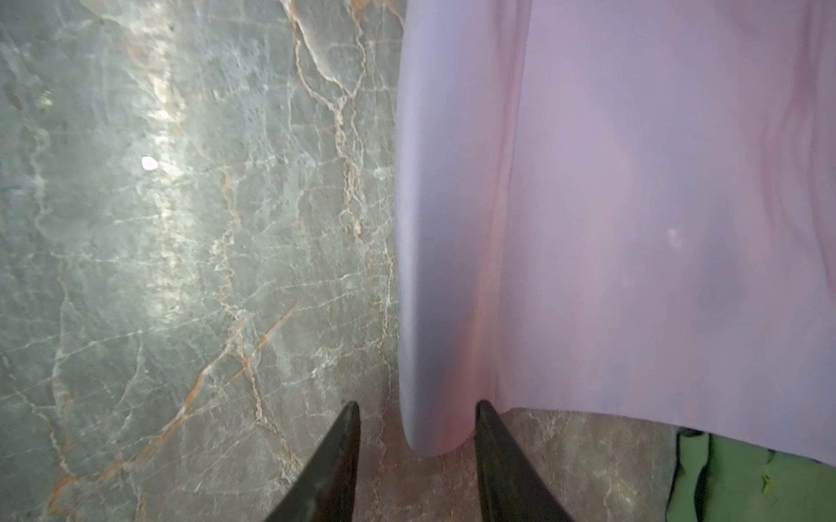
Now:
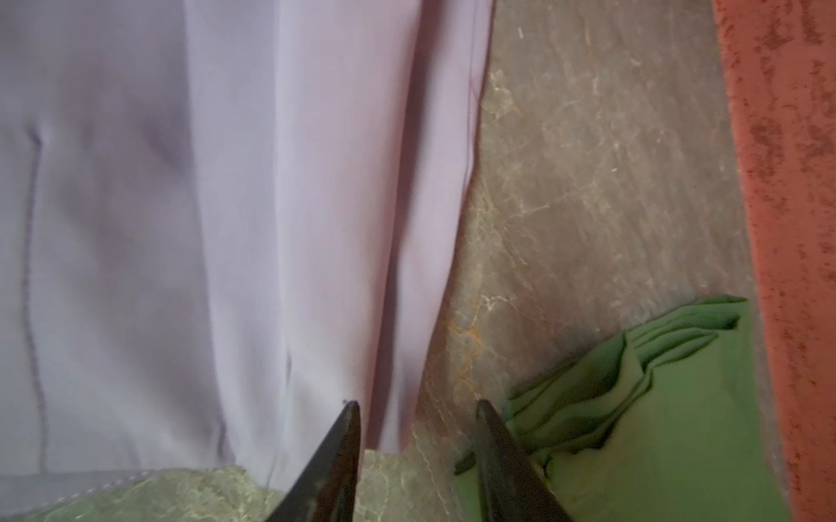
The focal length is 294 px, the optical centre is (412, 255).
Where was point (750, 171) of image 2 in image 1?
out of view
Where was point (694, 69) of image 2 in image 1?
out of view
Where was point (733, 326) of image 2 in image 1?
out of view
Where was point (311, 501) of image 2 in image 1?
on the gripper
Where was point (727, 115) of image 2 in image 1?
out of view
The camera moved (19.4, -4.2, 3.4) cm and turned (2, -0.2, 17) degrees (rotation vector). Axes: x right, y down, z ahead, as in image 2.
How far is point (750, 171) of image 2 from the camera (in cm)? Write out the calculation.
Same point in image 1: out of view, so can't triangulate
Estimated depth ≈ 27.3 cm
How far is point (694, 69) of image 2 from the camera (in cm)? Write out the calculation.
Same point in image 1: out of view, so can't triangulate
Estimated depth ≈ 25.0 cm
